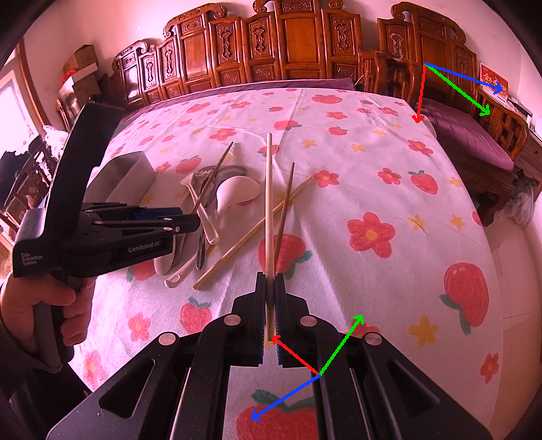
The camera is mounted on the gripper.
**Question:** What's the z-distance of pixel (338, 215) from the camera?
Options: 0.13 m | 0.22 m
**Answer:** 0.22 m

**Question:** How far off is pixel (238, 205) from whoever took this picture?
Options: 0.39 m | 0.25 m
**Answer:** 0.25 m

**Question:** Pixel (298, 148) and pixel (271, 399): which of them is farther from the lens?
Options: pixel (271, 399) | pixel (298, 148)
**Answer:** pixel (298, 148)

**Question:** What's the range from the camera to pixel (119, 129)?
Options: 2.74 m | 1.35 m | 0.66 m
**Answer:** 0.66 m

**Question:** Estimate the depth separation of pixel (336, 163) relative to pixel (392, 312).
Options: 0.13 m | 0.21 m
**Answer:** 0.13 m

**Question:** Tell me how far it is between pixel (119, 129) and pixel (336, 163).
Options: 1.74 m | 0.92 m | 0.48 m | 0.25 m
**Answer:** 0.92 m

